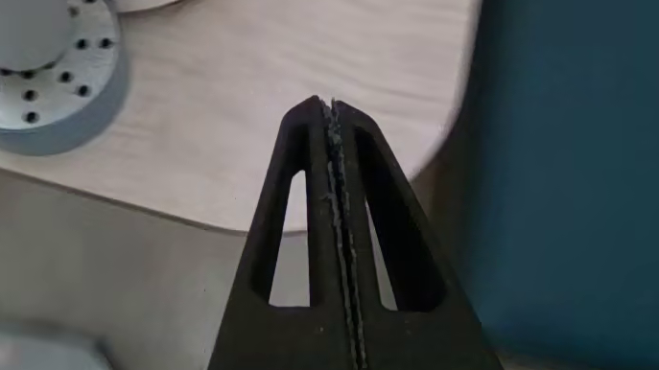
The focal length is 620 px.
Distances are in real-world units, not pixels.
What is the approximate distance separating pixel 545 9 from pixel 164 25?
0.567m

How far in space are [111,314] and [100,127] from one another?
2.359 ft

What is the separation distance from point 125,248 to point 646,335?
30.27 inches

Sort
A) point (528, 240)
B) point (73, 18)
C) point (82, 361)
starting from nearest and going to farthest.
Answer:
point (73, 18), point (528, 240), point (82, 361)

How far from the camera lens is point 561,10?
81.9 cm

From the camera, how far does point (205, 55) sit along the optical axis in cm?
41.7

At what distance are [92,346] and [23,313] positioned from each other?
0.431ft

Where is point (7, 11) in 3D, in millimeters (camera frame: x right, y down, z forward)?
(-155, -84, 282)

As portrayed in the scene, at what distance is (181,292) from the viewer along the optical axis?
1.048 m

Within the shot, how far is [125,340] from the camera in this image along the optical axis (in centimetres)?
101.9

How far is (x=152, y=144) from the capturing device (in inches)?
15.72

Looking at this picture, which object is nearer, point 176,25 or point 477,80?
point 176,25

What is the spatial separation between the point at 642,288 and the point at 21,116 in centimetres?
68.0

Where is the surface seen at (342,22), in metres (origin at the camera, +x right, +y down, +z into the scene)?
(0.009, -0.112, 0.424)

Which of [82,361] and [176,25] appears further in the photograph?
[82,361]

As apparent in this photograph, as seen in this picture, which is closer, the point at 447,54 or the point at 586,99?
the point at 447,54

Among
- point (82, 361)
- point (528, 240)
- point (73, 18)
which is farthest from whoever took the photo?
point (82, 361)

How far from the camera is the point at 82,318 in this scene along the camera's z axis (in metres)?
1.018

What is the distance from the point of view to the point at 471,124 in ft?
2.724

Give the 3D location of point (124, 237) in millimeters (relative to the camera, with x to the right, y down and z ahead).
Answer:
(-354, 90, 1054)

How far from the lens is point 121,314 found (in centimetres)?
102.7

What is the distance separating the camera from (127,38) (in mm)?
418

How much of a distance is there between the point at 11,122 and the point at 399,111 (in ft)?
0.789
